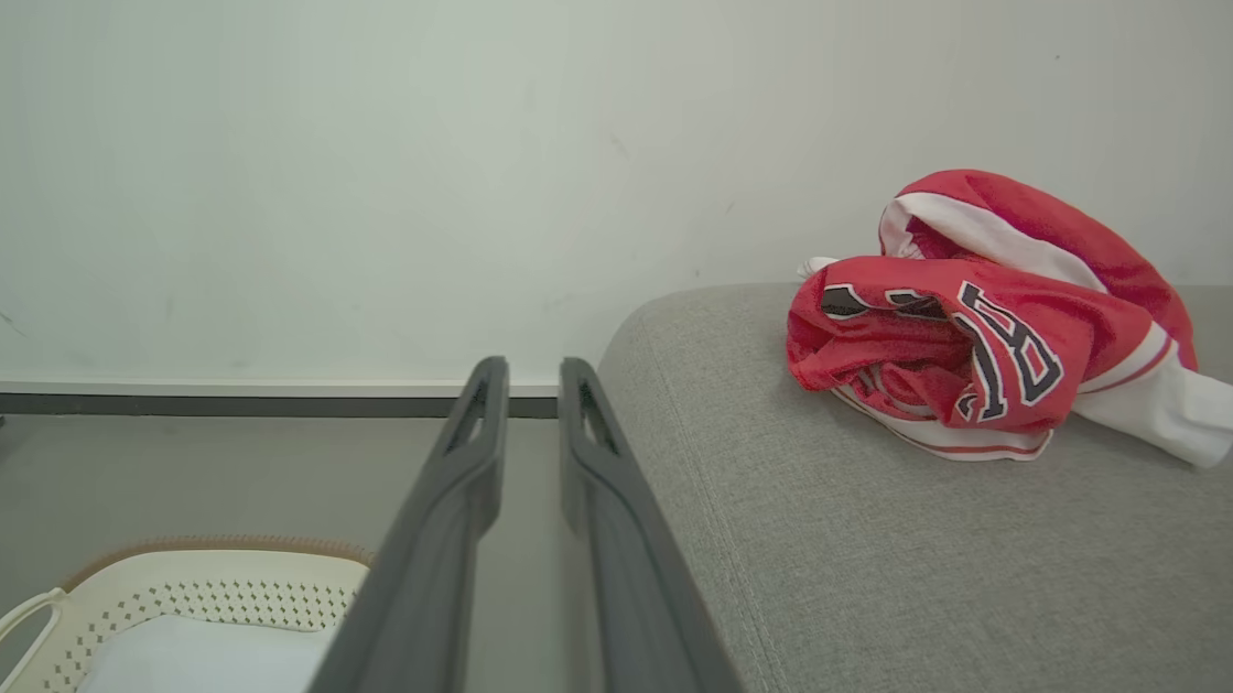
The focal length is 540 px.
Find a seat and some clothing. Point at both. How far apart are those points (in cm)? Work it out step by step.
Seat: at (884, 561), depth ~ 23.8 cm
Clothing: at (982, 339), depth ~ 23.7 cm
Offset in the image plane ~ 11.0 cm
Depth offset = 23.8 - 23.7 = 0.1 cm
Straight-line distance = sqrt(offset in the image plane**2 + depth offset**2) = sqrt(11.0**2 + 0.1**2) = 11.0 cm
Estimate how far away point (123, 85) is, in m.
0.629
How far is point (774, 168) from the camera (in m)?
0.676
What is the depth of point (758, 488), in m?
0.292
